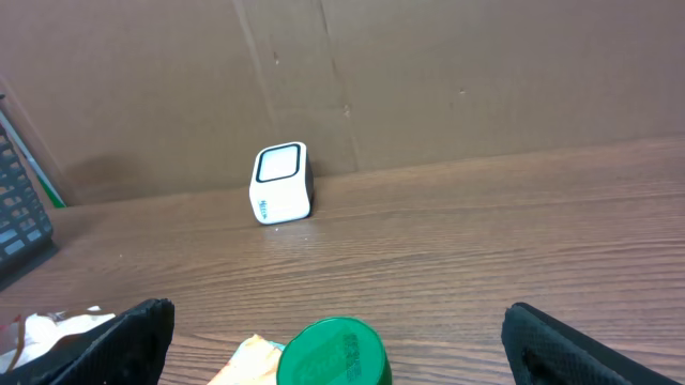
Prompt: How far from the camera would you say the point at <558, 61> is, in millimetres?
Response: The point at <558, 61> sits about 494 mm away.

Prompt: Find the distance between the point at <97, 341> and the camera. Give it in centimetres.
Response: The camera is 6.8 cm from the point at <97, 341>.

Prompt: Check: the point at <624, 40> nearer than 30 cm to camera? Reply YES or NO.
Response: NO.

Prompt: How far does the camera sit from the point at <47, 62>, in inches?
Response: About 28.1 in.

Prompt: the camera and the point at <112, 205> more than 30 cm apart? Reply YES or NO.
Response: YES.

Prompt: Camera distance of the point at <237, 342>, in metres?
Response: Its depth is about 0.340 m.

